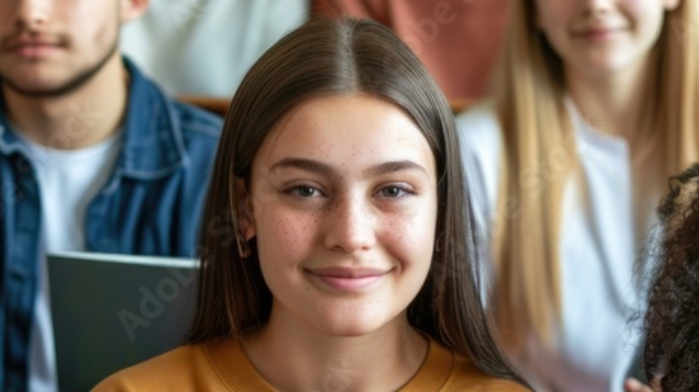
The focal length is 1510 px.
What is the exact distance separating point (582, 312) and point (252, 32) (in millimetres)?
1182

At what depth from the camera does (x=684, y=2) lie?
242 cm

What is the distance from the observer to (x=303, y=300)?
1.44 meters

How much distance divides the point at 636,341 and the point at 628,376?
0.05 m

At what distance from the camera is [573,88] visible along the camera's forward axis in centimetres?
241

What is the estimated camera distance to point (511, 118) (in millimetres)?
2384

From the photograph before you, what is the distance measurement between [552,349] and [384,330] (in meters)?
0.75

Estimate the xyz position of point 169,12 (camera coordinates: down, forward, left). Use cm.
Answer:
(-39, 318, 38)

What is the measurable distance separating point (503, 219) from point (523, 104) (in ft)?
0.70

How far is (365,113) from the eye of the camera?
4.77ft

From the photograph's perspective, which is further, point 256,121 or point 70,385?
point 70,385

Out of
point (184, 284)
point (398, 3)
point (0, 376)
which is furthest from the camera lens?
point (398, 3)

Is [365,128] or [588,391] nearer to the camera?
[365,128]

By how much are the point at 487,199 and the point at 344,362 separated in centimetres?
81

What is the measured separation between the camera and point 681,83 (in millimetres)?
2364

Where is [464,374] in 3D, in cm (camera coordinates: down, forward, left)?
(18, 153, -12)

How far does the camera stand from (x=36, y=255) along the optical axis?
2.30 m

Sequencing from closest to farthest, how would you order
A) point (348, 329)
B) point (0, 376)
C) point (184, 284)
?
1. point (348, 329)
2. point (184, 284)
3. point (0, 376)

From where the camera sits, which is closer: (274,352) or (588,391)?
(274,352)

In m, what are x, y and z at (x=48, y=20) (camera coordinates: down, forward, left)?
(-0.27, 2.33, 0.46)

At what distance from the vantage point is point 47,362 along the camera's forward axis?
2.27m

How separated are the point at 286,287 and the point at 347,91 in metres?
0.20

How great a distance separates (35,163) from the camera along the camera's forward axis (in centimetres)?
233
